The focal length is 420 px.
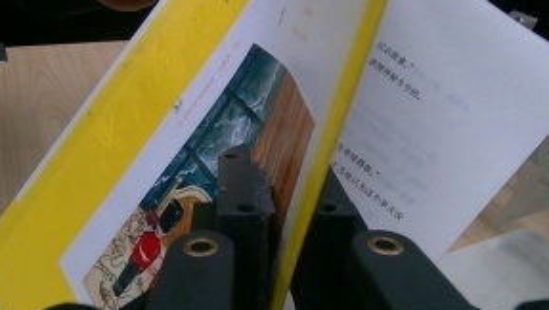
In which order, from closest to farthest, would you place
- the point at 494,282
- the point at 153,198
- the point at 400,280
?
1. the point at 400,280
2. the point at 153,198
3. the point at 494,282

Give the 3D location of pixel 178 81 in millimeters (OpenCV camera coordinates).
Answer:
(-36, -27, 152)

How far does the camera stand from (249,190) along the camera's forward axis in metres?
0.082

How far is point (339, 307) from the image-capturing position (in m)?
0.078

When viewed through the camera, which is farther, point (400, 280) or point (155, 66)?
point (155, 66)

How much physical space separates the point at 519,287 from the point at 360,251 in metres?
0.319

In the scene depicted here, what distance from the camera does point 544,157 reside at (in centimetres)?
36.3

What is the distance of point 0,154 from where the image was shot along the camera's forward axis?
0.325m

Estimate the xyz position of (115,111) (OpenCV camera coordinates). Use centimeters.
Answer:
(-6.4, -1.7, 16.1)

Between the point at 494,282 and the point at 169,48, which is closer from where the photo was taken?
the point at 169,48

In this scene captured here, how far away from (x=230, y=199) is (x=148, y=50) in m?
0.106

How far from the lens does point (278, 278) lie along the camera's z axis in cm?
7.7

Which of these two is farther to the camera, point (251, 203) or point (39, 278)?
point (39, 278)

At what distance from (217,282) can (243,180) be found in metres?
0.030

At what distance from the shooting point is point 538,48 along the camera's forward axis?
14.3 cm

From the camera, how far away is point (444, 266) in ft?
1.080

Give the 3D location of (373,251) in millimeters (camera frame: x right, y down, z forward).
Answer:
(16, 16, 69)

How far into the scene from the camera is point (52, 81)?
428mm

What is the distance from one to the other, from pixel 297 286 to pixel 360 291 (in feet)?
0.055

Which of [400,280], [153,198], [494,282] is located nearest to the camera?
[400,280]

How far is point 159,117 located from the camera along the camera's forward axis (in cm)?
15.2

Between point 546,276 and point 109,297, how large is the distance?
342 millimetres
